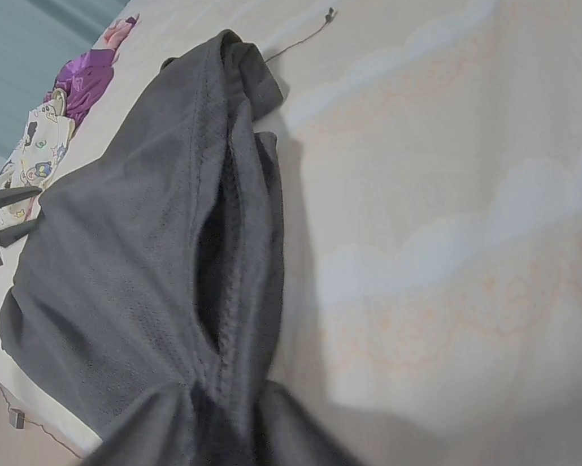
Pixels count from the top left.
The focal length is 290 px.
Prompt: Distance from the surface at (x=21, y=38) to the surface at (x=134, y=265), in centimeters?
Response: My estimate is 213.7cm.

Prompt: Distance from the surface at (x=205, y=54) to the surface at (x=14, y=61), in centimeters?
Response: My estimate is 223.1cm.

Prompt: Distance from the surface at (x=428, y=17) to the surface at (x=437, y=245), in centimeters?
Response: My estimate is 9.6cm.

